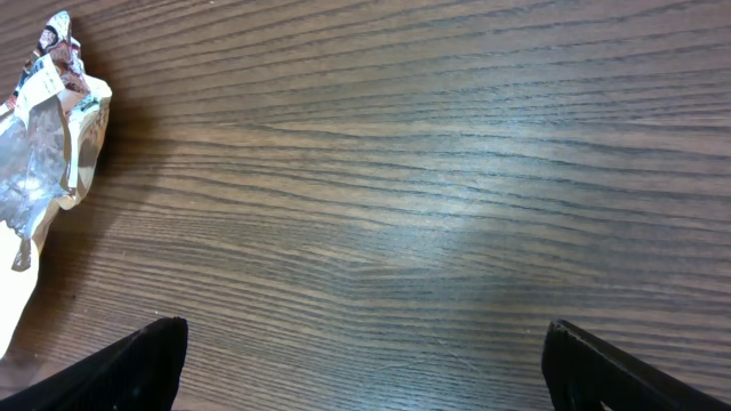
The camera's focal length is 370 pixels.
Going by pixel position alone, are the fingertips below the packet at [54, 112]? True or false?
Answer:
true
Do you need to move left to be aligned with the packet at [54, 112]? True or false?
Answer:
true
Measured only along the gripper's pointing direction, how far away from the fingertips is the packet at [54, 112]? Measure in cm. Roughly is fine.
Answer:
roughly 14 centimeters
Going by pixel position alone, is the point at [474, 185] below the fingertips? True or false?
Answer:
false
